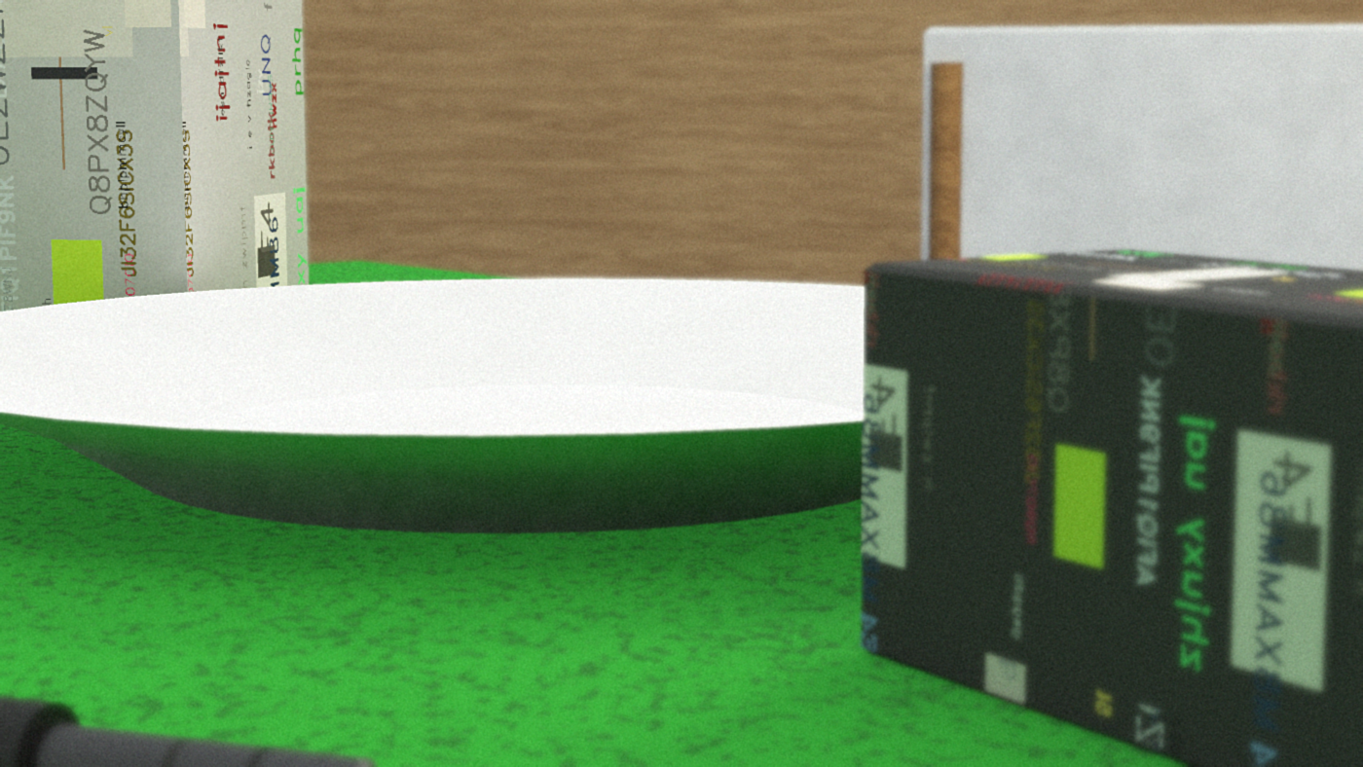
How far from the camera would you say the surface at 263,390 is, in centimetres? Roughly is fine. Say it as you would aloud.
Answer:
forty-one centimetres
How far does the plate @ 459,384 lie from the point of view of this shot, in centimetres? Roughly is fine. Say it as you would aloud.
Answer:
forty-three centimetres
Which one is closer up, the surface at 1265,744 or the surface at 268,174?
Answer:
the surface at 1265,744
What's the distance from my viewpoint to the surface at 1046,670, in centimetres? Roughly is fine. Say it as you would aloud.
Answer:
twenty-two centimetres
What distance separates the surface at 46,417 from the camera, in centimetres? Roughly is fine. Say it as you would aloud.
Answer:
twenty-eight centimetres
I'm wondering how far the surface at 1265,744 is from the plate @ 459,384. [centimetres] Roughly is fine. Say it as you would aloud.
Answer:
twenty-five centimetres
